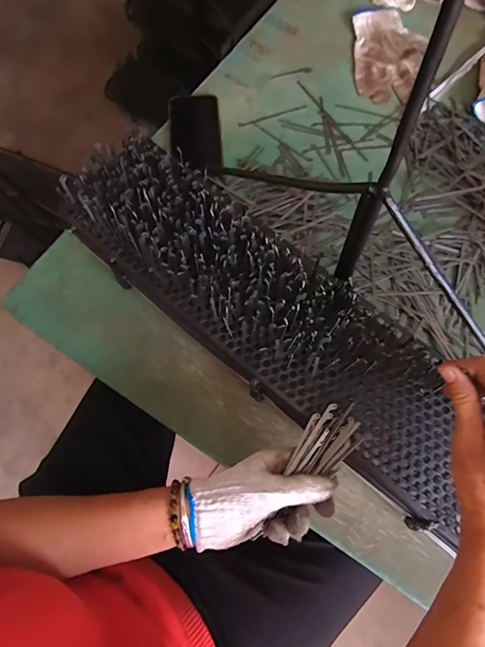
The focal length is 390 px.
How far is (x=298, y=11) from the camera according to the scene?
2.328 ft

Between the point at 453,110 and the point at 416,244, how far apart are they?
441 millimetres

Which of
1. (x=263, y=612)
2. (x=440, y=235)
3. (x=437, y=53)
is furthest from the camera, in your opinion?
(x=440, y=235)

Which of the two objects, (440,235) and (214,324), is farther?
(440,235)

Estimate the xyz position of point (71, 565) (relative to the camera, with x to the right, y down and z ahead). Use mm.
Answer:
(-138, 199, 316)

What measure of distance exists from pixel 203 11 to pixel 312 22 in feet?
2.298

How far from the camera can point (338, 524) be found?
418 mm

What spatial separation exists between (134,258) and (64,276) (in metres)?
0.154

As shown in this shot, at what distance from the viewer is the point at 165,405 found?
48.3cm

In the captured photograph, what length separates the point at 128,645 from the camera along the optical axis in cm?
28.2

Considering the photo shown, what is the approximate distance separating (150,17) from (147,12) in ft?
0.038

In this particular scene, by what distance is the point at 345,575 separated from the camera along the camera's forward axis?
0.450 metres

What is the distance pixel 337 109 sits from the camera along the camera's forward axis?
63.8 centimetres

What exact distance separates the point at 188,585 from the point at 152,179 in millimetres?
448

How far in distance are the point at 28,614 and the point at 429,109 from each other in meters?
0.760

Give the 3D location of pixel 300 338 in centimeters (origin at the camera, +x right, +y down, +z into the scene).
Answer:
(5.8, 1.7, 38.1)

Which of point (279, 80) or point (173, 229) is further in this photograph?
point (279, 80)

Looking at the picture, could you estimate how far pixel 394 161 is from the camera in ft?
0.902

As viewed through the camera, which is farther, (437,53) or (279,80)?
(279,80)

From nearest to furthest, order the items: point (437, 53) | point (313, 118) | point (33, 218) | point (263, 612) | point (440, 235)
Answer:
point (437, 53)
point (263, 612)
point (440, 235)
point (313, 118)
point (33, 218)

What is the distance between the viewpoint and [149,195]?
1.452 feet

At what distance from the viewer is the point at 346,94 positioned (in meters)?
0.641

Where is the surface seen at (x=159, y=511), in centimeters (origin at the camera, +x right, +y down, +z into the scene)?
(-6.9, 15.9, 32.3)
